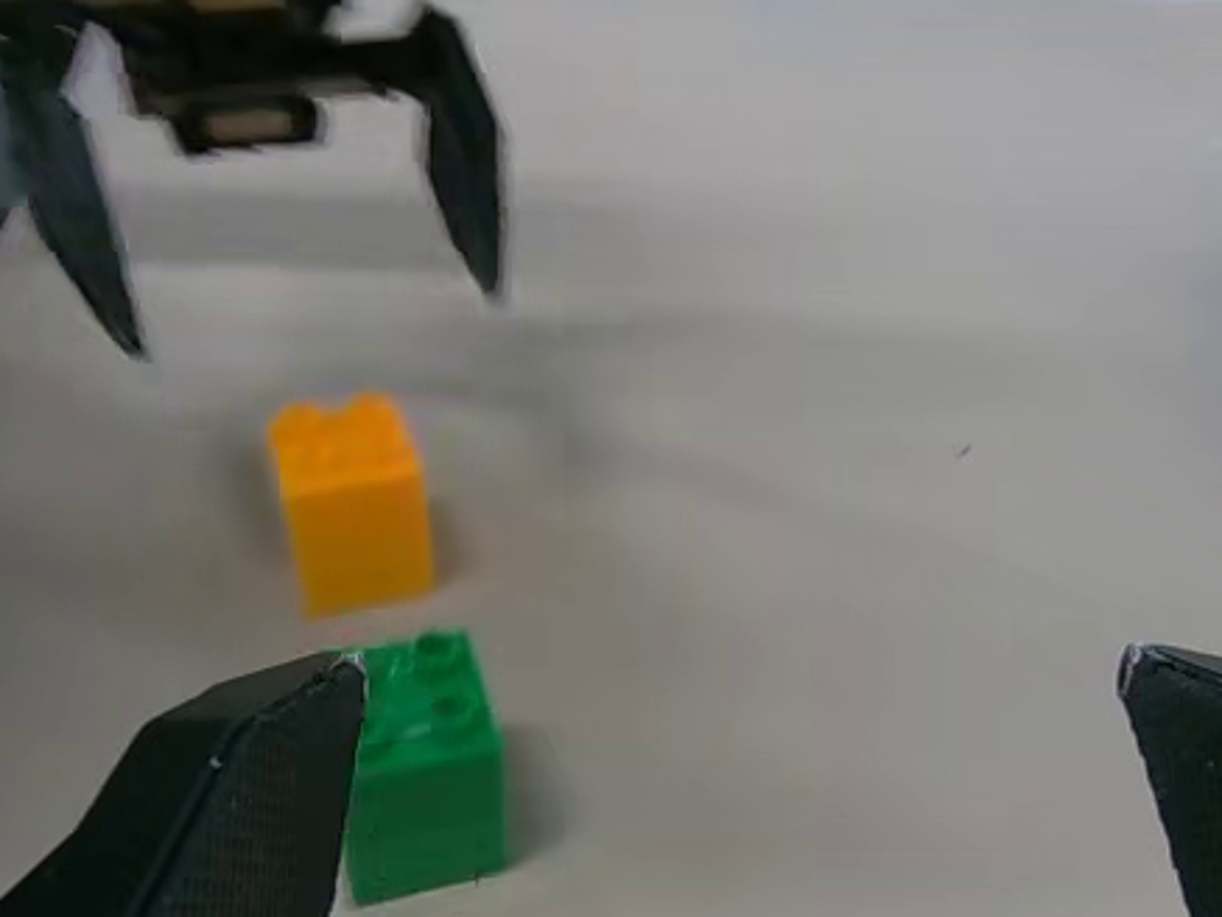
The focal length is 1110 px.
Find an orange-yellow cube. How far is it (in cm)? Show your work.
Position in the image: (348, 465)
Edges: (336, 411), (375, 602)
Size in pixels = sqrt((375 - 336)^2 + (602 - 411)^2) = 195 px
Physical size ≈ 4.4 cm
Depth = focal length * physical size / size in pixels = 1110 * 4.4 / 195 = 25.0 cm
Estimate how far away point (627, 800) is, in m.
0.21
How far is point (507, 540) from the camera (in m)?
0.27
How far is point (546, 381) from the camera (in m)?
0.32
